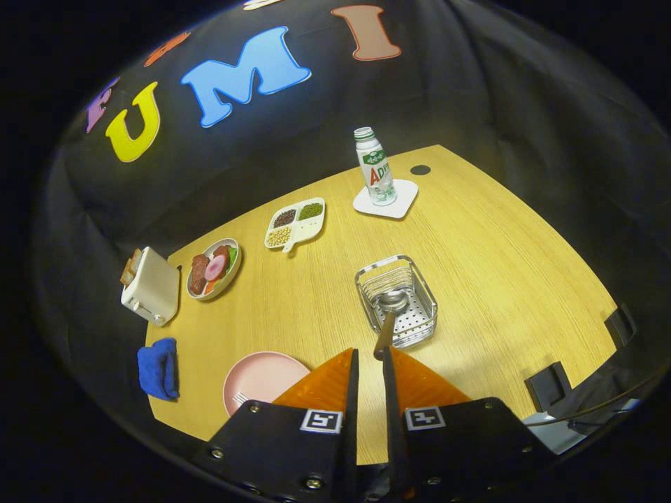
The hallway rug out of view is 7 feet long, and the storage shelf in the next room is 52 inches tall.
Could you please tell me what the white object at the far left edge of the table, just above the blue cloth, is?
A white toaster
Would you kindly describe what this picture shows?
A gripper with orange fingers reaches over a wooden table holding various kitchen items and food, with colourful letters on a dark backdrop behind it.
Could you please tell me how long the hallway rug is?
7 feet
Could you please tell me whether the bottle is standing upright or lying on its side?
The bottle is standing upright.
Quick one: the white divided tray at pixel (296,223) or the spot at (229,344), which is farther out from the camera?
white divided tray at pixel (296,223)
